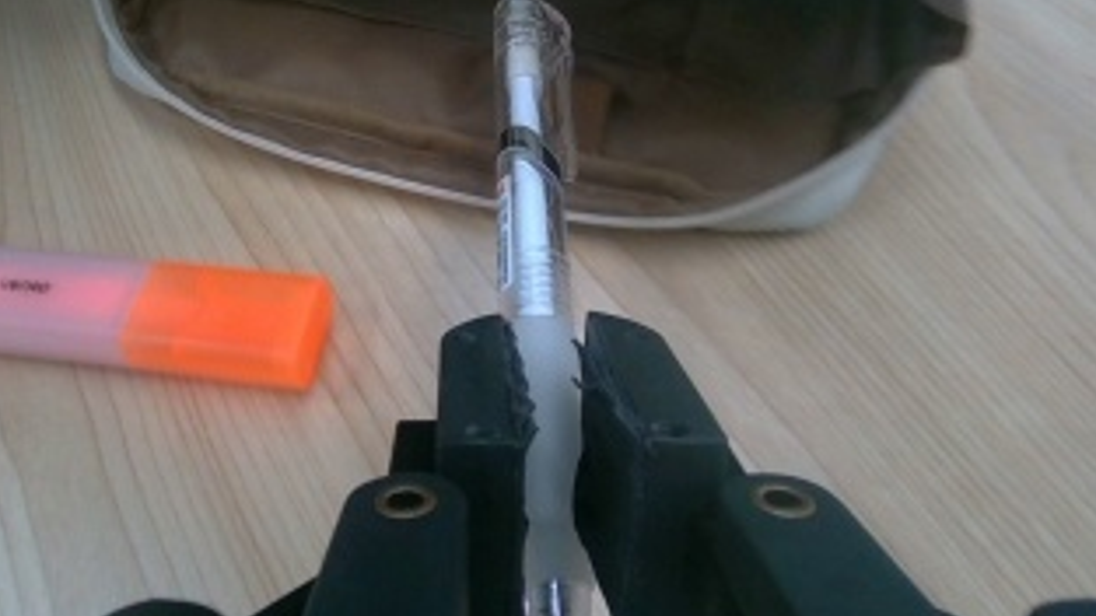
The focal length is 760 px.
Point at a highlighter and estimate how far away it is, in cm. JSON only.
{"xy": [78, 313], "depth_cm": 16.2}
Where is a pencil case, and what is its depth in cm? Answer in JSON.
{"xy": [316, 36], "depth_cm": 20.7}
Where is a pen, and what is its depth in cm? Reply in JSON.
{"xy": [530, 215], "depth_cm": 10.9}
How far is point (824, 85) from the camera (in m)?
0.172
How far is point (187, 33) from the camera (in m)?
0.211
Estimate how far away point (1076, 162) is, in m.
0.176
